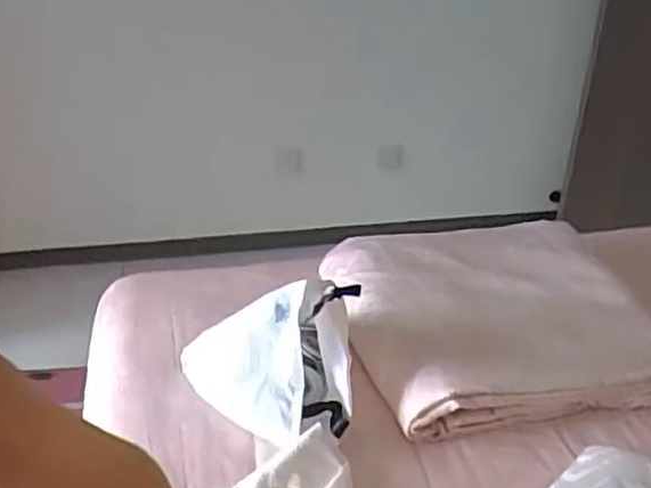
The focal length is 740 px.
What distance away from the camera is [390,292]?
1262mm

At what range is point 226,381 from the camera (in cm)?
113.9

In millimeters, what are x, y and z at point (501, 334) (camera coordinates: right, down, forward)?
(281, 145, 1173)

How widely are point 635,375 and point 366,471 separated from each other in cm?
44.0

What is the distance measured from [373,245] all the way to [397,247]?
0.04 m

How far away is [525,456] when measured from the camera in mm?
1106

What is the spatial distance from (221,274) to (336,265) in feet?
0.81

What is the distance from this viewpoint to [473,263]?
4.383 ft

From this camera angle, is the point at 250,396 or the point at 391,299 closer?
the point at 250,396

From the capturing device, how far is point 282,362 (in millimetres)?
1088

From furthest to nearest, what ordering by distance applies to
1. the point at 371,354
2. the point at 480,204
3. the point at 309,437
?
the point at 480,204 > the point at 371,354 > the point at 309,437

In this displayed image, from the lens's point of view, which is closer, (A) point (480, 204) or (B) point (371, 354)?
(B) point (371, 354)

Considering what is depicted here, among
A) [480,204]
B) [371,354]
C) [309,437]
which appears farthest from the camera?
[480,204]

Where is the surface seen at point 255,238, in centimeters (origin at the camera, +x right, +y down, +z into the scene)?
(-21.3, -1.6, 228.3)

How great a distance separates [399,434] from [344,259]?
0.34 m

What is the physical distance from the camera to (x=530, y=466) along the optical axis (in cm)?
110.2

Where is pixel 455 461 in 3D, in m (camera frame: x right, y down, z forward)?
(0.197, 0.330, 1.117)

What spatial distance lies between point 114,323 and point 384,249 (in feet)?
1.72

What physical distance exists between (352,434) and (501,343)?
0.27m

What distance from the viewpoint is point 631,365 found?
1.11 metres

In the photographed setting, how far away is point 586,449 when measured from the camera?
1.07 metres

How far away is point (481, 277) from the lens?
4.304ft
